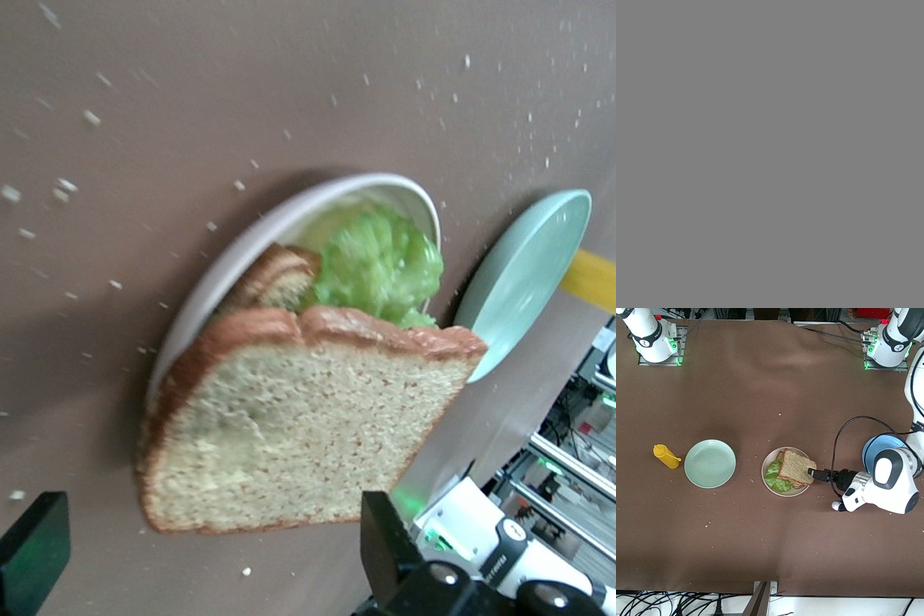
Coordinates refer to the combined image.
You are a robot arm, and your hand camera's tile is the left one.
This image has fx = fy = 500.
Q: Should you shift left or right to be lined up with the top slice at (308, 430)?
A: right
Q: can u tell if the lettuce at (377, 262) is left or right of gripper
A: right
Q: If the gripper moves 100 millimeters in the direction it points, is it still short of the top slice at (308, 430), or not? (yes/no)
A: no
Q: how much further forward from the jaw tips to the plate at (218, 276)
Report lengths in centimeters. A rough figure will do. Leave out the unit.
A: 4
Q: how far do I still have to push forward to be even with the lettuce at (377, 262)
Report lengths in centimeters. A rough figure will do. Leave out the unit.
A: 7
